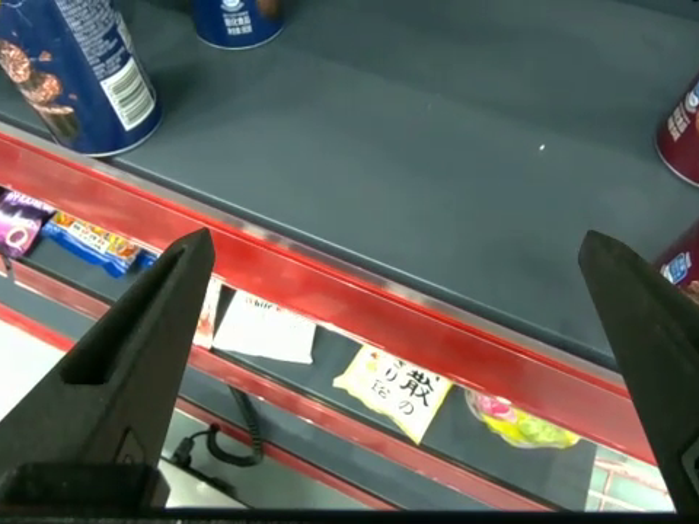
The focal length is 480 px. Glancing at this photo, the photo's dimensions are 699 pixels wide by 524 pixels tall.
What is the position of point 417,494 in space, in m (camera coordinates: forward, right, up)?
(0.923, 0.130, -0.450)

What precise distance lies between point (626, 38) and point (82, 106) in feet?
1.205

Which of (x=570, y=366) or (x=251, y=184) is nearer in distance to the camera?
(x=570, y=366)

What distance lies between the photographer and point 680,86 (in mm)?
320

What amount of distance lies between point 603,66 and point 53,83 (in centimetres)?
34.2

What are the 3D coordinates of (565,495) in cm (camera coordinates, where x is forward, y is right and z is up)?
(56.7, 25.8, -28.0)

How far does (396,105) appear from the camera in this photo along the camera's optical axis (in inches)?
12.08

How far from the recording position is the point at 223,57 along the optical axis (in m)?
0.330

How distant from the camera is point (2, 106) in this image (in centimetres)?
30.9

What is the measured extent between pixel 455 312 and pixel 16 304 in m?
1.215

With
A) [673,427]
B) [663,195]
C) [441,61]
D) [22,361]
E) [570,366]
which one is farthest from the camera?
[22,361]

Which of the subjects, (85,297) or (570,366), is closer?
(570,366)

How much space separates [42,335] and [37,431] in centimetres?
124.8

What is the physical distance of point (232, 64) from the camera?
0.326m

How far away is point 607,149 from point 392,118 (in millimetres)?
133

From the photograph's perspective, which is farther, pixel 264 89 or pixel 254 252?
pixel 264 89

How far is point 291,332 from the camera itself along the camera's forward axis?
2.099 ft

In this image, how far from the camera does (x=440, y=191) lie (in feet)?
0.891

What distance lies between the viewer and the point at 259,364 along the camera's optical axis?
648mm

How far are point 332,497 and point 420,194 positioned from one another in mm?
886

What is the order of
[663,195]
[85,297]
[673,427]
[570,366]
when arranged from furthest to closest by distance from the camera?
[85,297], [663,195], [570,366], [673,427]

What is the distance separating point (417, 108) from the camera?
0.305 metres

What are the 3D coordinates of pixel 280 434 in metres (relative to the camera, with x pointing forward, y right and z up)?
(0.982, -0.142, -0.354)
